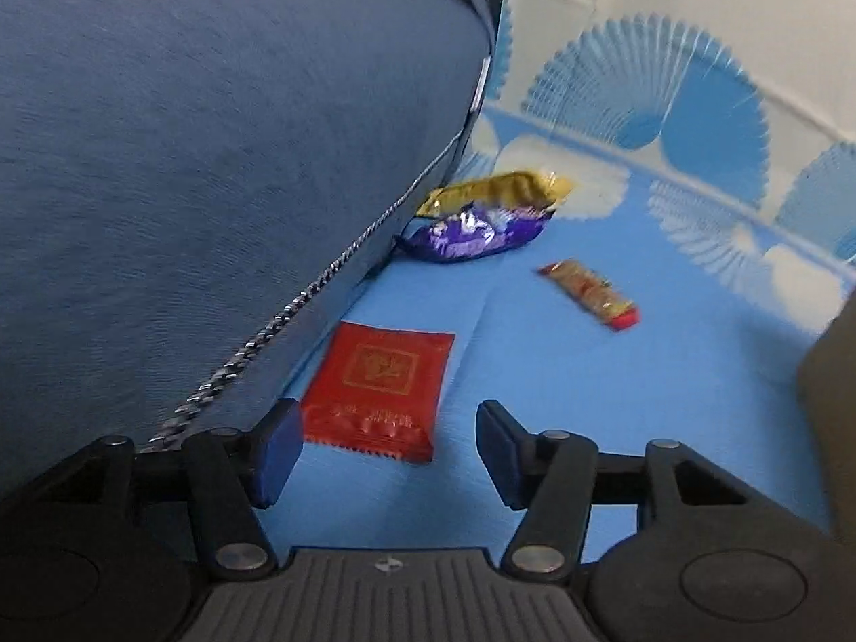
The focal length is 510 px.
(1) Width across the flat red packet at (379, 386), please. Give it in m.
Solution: Around 0.054 metres, I'd say.
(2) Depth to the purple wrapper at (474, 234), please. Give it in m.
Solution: Close to 0.310 metres.
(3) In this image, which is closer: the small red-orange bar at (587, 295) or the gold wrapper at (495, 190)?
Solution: Closer: the small red-orange bar
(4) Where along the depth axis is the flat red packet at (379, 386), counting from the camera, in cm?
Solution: I'd estimate 20.9 centimetres.
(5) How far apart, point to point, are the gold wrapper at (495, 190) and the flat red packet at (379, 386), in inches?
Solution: Straight line: 7.7 inches.
